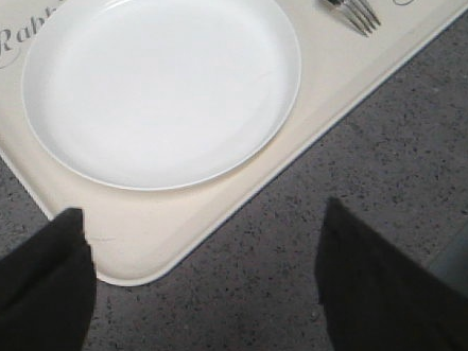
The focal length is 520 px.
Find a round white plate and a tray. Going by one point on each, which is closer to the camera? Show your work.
Round white plate: pixel (162, 75), depth: about 35.8 cm
Tray: pixel (141, 232), depth: about 30.4 cm
Compare the depths: 30.4 < 35.8
Closer to the camera: tray
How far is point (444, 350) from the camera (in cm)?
7.0
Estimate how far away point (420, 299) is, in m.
0.079
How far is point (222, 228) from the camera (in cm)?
30.1
